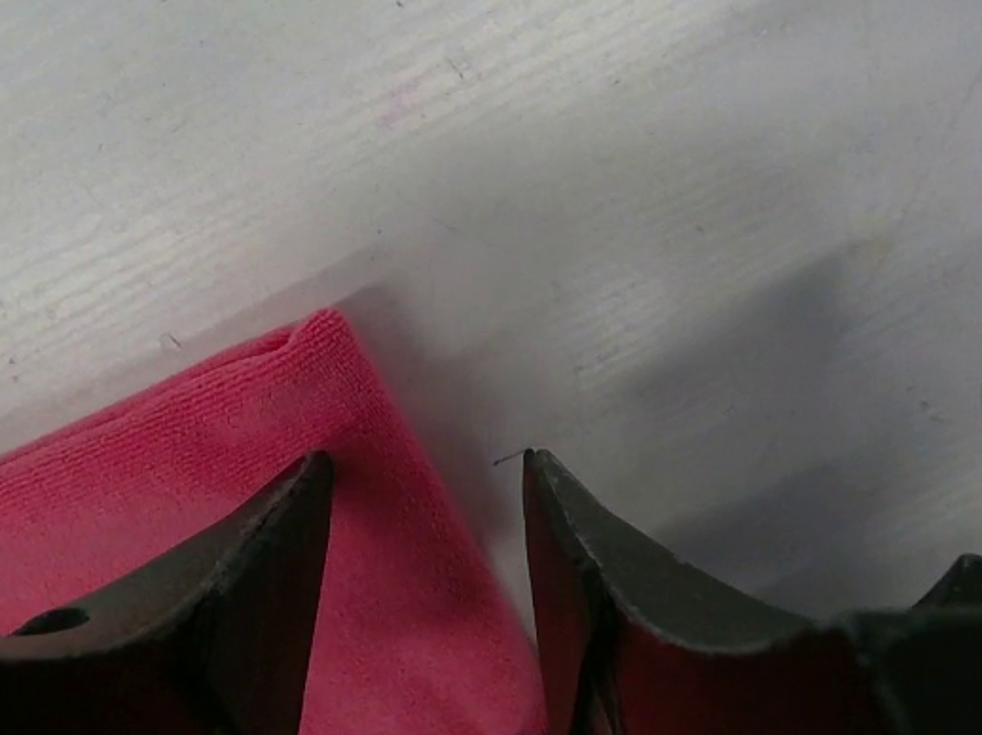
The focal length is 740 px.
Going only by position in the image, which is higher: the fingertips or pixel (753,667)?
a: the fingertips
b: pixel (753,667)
a
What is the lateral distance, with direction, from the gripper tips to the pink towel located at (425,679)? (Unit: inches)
0.1 in left
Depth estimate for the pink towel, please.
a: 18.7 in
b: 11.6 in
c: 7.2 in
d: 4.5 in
c
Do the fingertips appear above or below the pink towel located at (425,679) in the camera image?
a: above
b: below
a
